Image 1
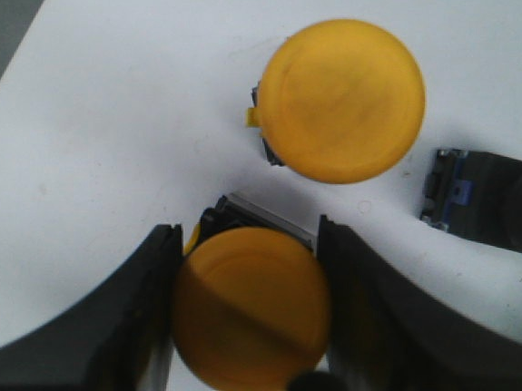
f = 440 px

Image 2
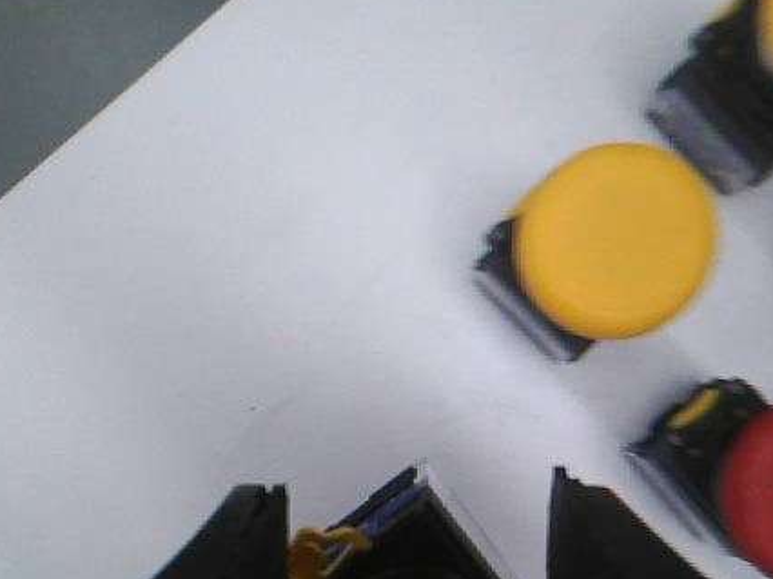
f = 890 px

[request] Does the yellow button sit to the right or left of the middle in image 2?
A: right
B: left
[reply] A
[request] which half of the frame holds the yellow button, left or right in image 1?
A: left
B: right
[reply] B
